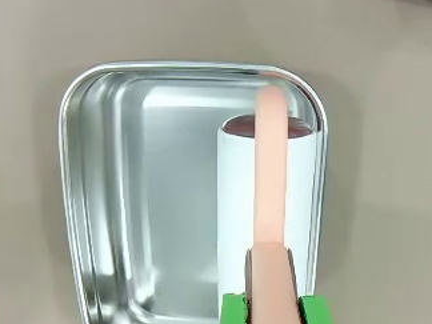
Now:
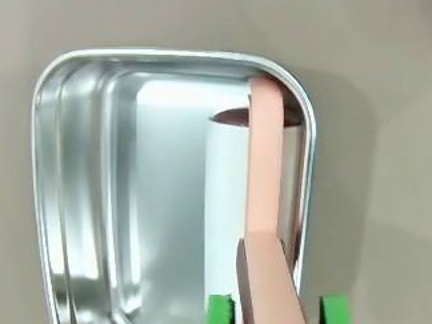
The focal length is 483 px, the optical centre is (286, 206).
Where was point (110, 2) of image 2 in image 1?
[111, 13]
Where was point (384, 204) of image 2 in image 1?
[372, 184]
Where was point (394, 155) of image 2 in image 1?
[378, 141]
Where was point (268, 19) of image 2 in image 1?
[265, 27]
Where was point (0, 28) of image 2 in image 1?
out of view
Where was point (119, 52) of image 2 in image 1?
[145, 66]
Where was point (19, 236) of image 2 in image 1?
[26, 242]
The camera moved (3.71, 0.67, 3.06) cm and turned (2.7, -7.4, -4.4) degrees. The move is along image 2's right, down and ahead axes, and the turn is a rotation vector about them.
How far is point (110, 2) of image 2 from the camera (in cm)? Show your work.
In image 1: (111, 13)
Lens distortion: too large to triangulate
Depth by eye ≈ 23.2 cm
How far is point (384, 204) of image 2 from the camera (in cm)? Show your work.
In image 1: (372, 184)
Lens distortion: small
Corrected for the turn = (372, 184) rotated by (-2.7, 7.4, 4.4) degrees = (439, 216)
Shift in x = 439 - 384 = 55 px
Pixels from centre = 439 - 286 = 153 px
Depth = (focal length · move right - pixels from centre · move ahead) / shift = (483 · 3.71 - 153 · 3.06) / 55 = (1791.93 - 468.18) / 55 = 1323.75 / 55 = 24.1 cm
